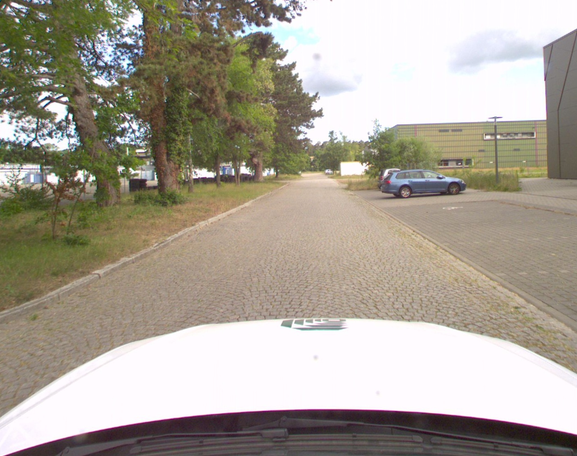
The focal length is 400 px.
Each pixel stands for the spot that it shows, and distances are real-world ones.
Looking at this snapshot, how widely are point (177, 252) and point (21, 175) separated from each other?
12.9 metres

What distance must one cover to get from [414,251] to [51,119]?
7.43 m

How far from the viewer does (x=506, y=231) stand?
957 centimetres

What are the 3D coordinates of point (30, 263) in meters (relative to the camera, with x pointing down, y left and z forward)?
(0.50, 3.98, 6.51)

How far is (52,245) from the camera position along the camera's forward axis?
301 inches

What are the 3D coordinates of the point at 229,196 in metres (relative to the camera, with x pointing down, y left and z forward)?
(-1.61, 2.92, 20.01)

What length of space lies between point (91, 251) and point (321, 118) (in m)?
39.7

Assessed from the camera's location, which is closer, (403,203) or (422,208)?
(422,208)

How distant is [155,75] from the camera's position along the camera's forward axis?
1117 cm

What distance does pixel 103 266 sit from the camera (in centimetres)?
709

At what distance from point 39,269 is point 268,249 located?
3.81m

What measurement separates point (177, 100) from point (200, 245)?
338 inches

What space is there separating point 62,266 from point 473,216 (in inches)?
438

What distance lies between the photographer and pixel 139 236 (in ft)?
31.6

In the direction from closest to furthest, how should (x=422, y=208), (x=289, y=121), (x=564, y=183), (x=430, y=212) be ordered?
(x=430, y=212) → (x=422, y=208) → (x=564, y=183) → (x=289, y=121)

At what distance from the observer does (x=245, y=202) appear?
2015 centimetres

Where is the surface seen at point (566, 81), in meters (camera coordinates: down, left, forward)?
(-9.92, -19.27, 25.42)

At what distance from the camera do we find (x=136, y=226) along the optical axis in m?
10.9

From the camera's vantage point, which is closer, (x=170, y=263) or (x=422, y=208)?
(x=170, y=263)

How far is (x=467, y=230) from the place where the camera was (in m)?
10.0

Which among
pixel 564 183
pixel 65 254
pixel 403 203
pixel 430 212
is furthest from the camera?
pixel 564 183

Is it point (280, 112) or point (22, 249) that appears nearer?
point (22, 249)

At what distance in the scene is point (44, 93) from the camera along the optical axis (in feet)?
18.6
